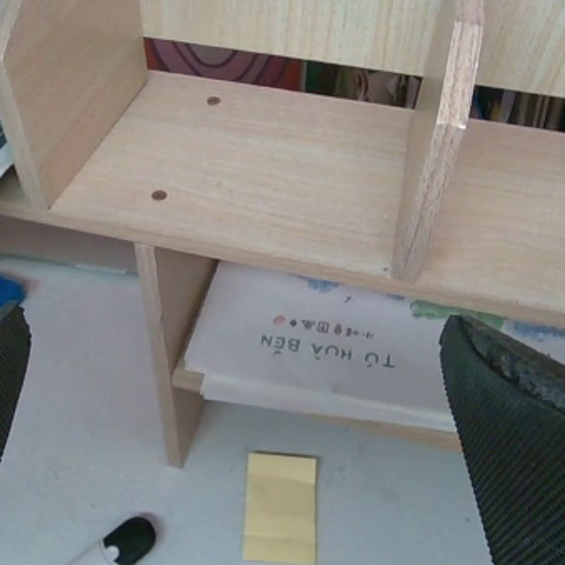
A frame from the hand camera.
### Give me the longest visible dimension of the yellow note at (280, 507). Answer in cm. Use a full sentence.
Based on the photo, the length of the yellow note at (280, 507) is estimated at 7.6 centimetres.

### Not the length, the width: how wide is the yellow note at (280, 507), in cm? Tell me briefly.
For the yellow note at (280, 507), the width is 5.1 centimetres.

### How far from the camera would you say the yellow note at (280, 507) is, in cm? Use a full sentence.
Seen from the camera, the yellow note at (280, 507) lies at a depth of 47.9 centimetres.

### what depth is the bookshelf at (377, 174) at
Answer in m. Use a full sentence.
Looking through the camera, the bookshelf at (377, 174) is about 0.362 metres away.

